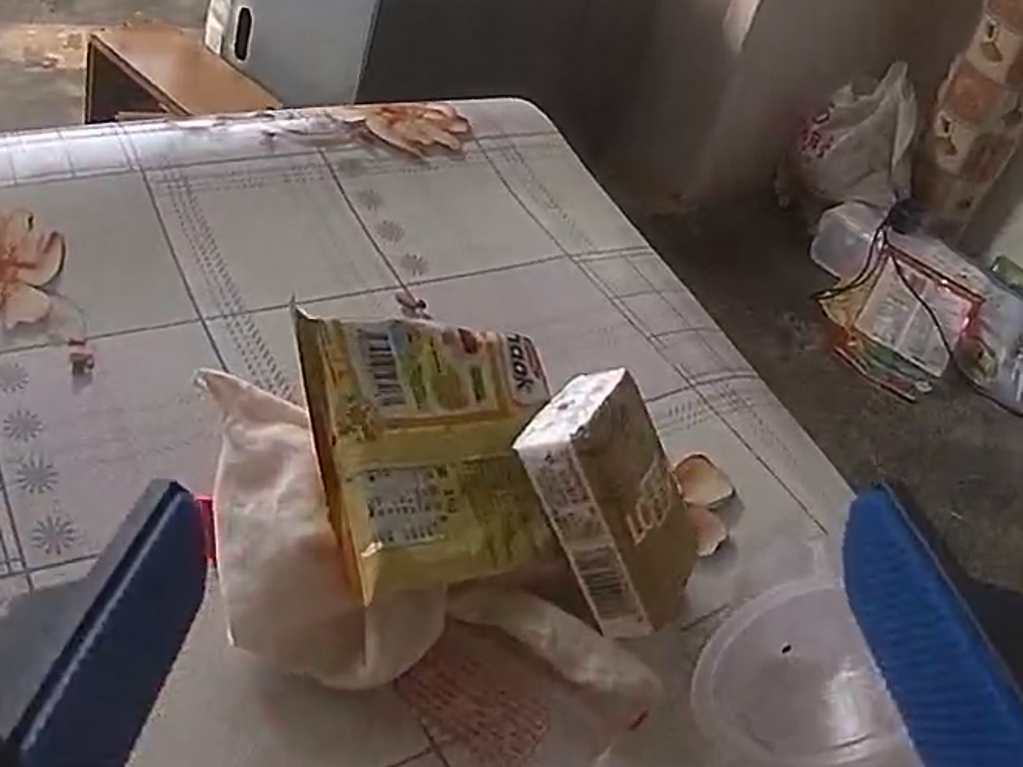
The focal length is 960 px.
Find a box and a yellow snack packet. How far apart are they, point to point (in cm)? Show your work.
Box: pixel (594, 459), depth ≈ 29.1 cm
Yellow snack packet: pixel (414, 411), depth ≈ 30.6 cm
Difference in the image plane ≈ 5.8 cm
Depth difference = 30.6 - 29.1 = 1.5 cm
Total distance = sqrt(difference in the image plane^2 + depth difference^2) = sqrt(5.8^2 + 1.5^2) = 6.0 cm
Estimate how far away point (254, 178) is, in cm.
47.2
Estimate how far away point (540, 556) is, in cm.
30.8
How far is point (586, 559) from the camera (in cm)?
29.5
